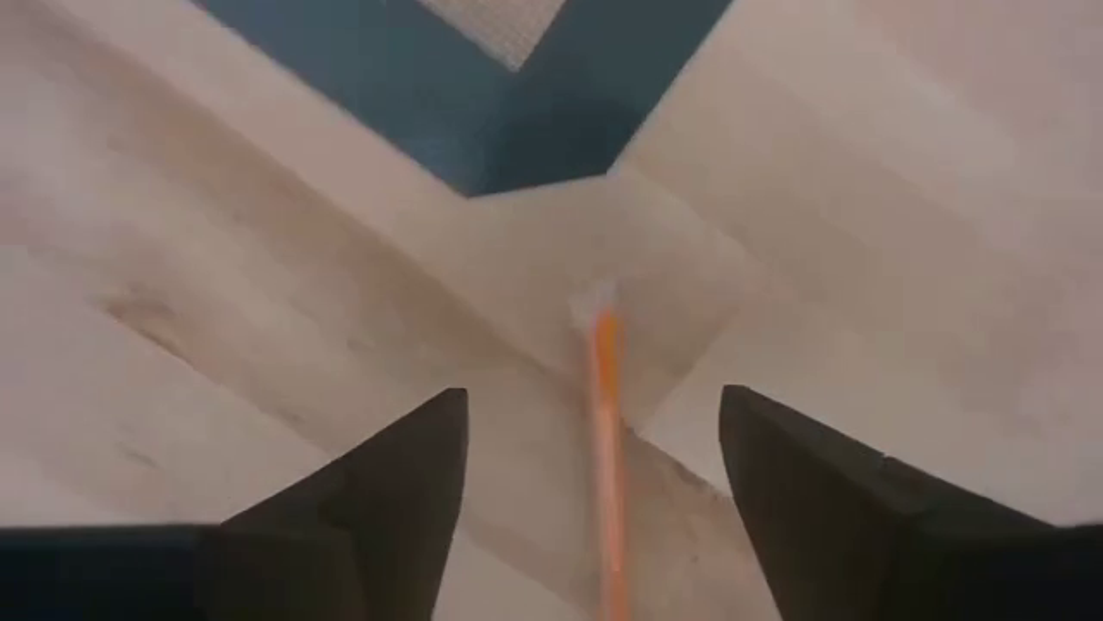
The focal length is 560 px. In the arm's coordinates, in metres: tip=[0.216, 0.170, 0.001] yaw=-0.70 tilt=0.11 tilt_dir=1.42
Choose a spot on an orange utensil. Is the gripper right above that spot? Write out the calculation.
Orange utensil: pixel (605, 452)
Going straight down, the gripper lands at: (599, 373)
Gap right in the picture ≈ 0.002 m
Gap up in the picture ≈ -0.021 m
Picture right, in the arm's axes = (cos(yaw), sin(yaw)) = (cos(-0.70), sin(-0.70)) = (0.765, -0.644)
Picture up, in the arm's axes = (-sin(yaw), cos(yaw)) = (0.644, 0.765)
Move = gap right * picture right + gap up * picture up = 0.002 * (0.765, -0.644) + (-0.021) * (0.644, 0.765) = (-0.012, -0.017) m
New position = tip + move = (0.216, 0.170) + (-0.012, -0.017) = (0.204, 0.153) m
Length of the move = sqrt((-0.012)^2 + (-0.017)^2) = 0.021 m
Lined up (within 0.02 m)? 0.021 >= 0.02, so no
